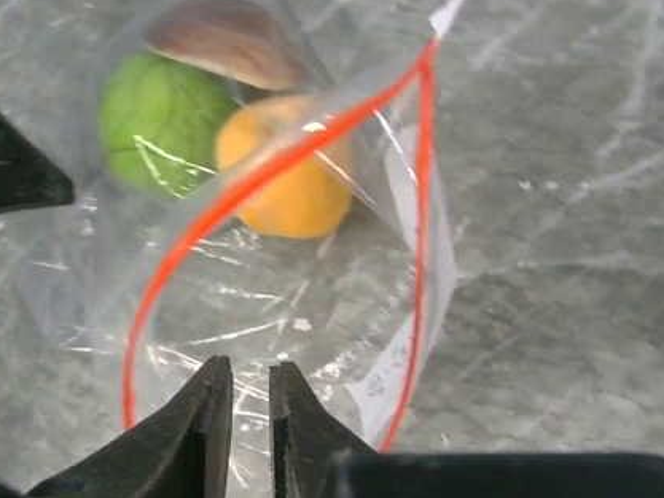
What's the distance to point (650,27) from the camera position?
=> Roughly 0.288 meters
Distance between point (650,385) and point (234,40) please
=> Roughly 0.228 meters
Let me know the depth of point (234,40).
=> Roughly 0.276 meters
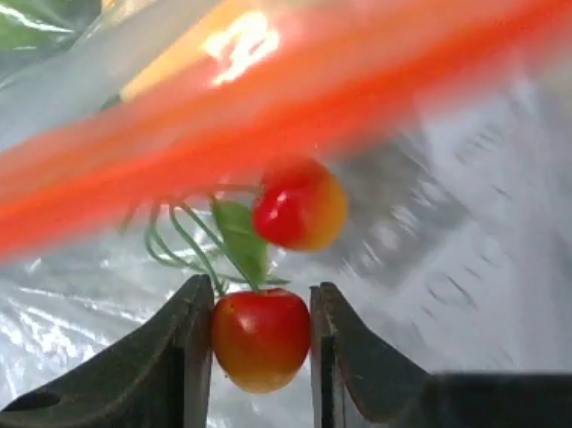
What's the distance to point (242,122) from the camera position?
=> Roughly 0.169 meters
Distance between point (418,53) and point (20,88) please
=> Roughly 0.122 meters
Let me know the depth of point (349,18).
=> Roughly 0.160 meters
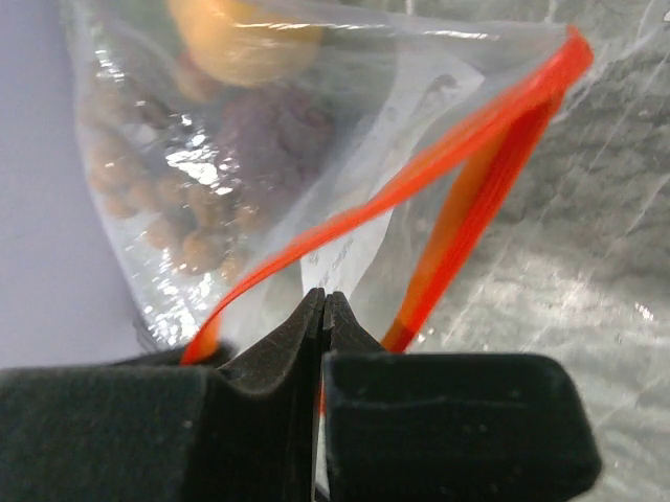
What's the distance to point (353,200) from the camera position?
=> Roughly 0.203 meters
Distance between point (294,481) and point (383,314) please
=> Roughly 0.154 meters
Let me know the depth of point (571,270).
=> Roughly 0.144 meters
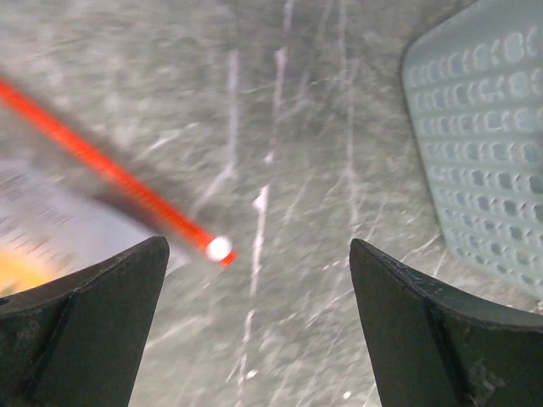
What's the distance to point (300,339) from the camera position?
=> Roughly 0.320 meters
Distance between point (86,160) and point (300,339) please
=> Roughly 0.243 meters
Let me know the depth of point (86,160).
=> Roughly 0.239 meters
